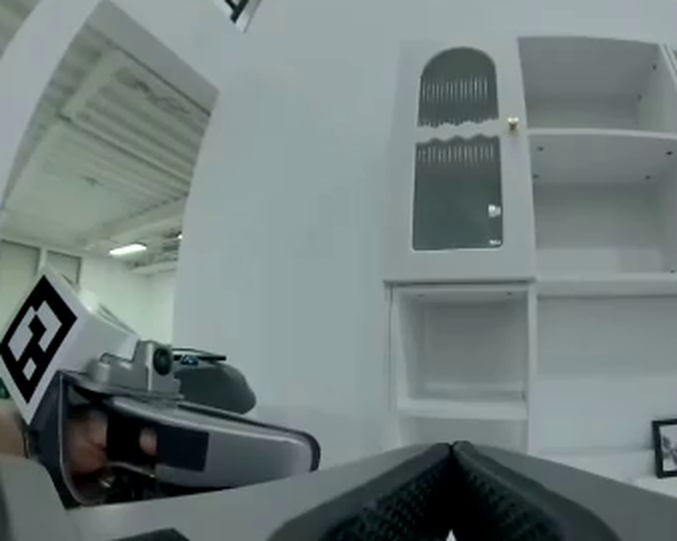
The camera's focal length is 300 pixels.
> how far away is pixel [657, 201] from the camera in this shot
50.8 cm
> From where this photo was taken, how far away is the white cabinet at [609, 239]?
59.3 cm
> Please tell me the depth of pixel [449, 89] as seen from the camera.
63.6 cm
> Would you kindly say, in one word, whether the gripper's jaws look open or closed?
Closed
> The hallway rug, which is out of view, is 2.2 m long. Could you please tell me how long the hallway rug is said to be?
2.2 m
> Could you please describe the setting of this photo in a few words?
Indoor room with white walls
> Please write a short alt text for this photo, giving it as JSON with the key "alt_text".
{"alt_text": "Wrist-level view past dark gripper jaws toward a white cabinet with open shelves, with a hand-held device bearing a black and white marker at the left"}
